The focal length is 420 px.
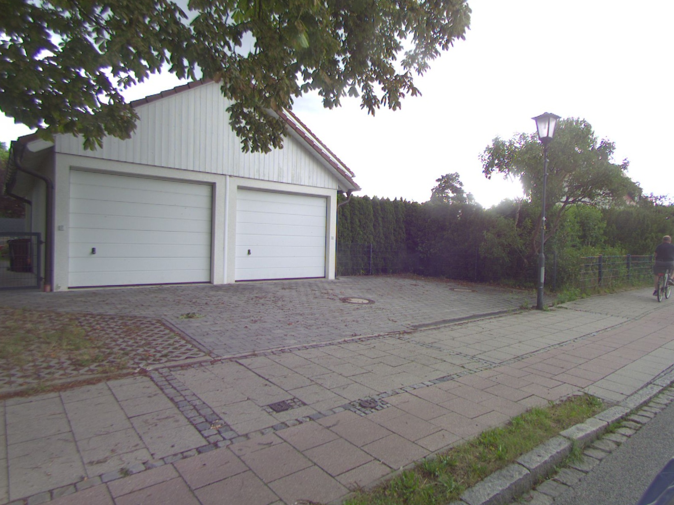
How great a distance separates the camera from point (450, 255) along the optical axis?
1482cm

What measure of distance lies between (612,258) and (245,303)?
12805mm

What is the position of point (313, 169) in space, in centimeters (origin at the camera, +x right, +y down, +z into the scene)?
(-63, -218, 1147)

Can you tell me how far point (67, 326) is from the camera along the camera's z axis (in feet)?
18.1

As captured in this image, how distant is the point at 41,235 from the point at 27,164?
98.4 inches

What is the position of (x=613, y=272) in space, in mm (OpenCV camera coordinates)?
(8641, 603, 12995)

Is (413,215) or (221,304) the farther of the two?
(413,215)

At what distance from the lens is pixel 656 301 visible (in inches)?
410

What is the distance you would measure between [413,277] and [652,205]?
1349 centimetres

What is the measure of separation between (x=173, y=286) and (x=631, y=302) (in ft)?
35.2

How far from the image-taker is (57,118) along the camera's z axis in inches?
195

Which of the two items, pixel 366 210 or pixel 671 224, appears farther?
pixel 671 224

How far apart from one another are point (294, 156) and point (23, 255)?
8.30 m

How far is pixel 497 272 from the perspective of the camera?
13.7 m

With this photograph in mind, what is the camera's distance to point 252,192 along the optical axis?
10594 mm

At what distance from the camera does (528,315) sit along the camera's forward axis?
834 cm

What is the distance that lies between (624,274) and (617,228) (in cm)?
375

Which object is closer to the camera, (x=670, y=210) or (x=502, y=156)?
(x=502, y=156)

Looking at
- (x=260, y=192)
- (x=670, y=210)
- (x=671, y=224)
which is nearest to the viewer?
(x=260, y=192)

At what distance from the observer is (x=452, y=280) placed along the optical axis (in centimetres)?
1361

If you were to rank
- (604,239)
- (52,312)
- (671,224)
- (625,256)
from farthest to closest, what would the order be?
(671,224) → (604,239) → (625,256) → (52,312)

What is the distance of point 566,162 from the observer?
413 inches

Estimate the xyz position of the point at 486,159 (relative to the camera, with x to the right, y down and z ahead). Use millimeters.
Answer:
(5079, -3037, 14121)
